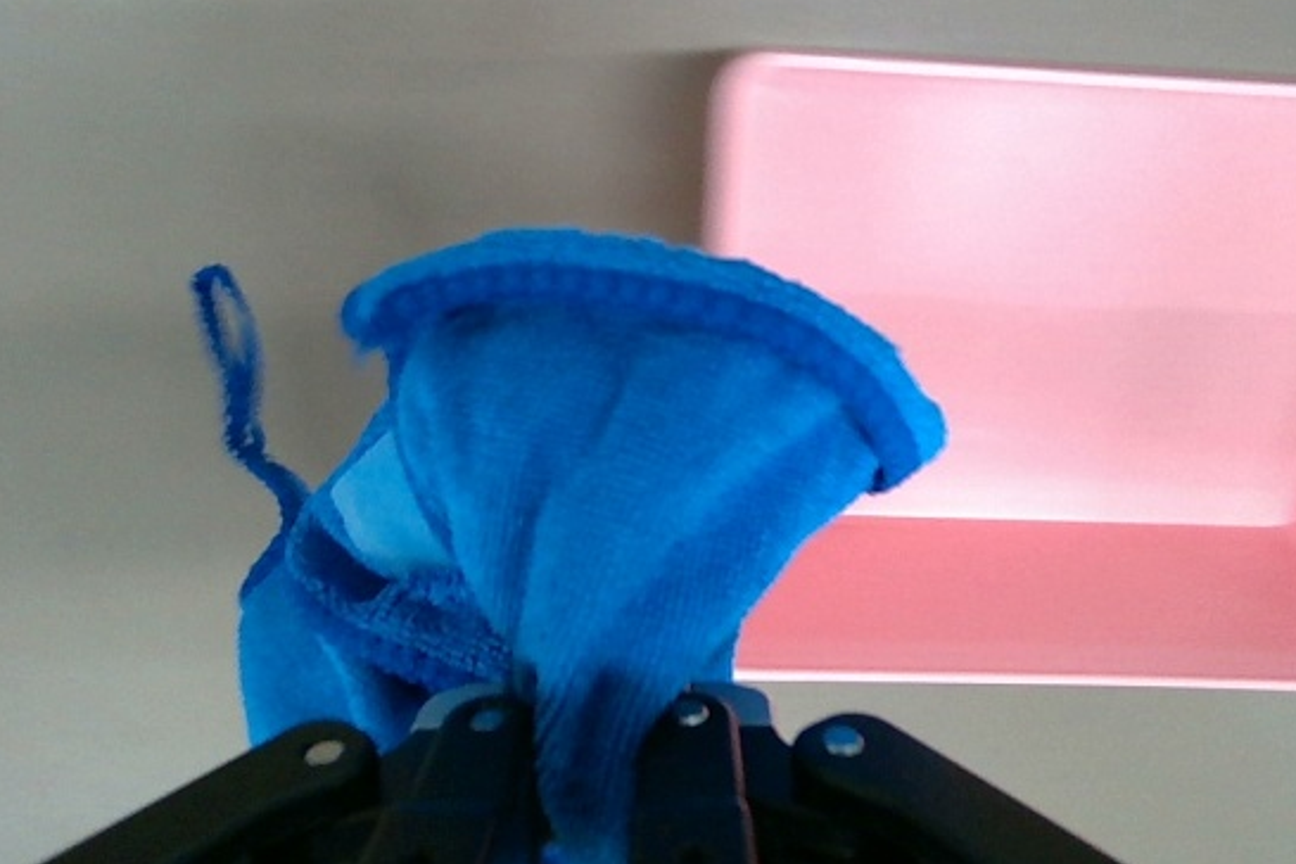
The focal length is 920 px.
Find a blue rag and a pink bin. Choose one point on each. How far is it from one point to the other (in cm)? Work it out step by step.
Blue rag: pixel (620, 423), depth ≈ 15.0 cm
Pink bin: pixel (1147, 286), depth ≈ 40.6 cm
Gap in the image plane ≈ 22.2 cm
Depth gap = 40.6 − 15.0 = 25.6 cm
Straight-line distance = √(gap in the image plane² + depth gap²) = √(22.2² + 25.6²) = 33.9 cm
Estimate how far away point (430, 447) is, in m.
0.160
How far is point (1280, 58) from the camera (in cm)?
37.1
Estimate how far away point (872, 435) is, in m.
0.161
